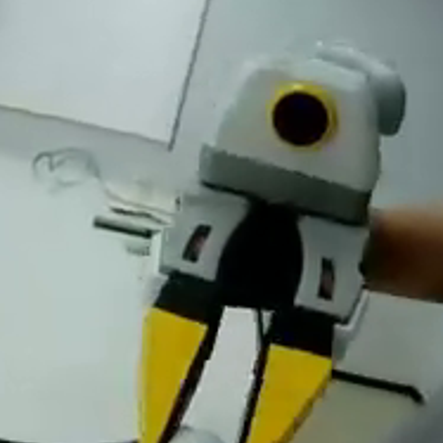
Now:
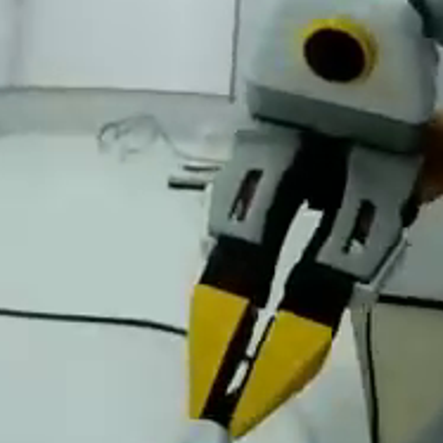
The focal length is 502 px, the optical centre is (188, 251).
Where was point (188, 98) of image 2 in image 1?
[128, 139]
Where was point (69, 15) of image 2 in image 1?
[30, 37]
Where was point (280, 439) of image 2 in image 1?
out of view
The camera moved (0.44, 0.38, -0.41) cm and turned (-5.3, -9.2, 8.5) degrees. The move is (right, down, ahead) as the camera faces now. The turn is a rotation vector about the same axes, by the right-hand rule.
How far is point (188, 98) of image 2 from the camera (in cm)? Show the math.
In image 1: (128, 139)
Lens distortion: too large to triangulate
Estimated depth ≈ 246.5 cm
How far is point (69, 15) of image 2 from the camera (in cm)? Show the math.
In image 1: (30, 37)
Lens distortion: too large to triangulate
Estimated depth ≈ 242.2 cm
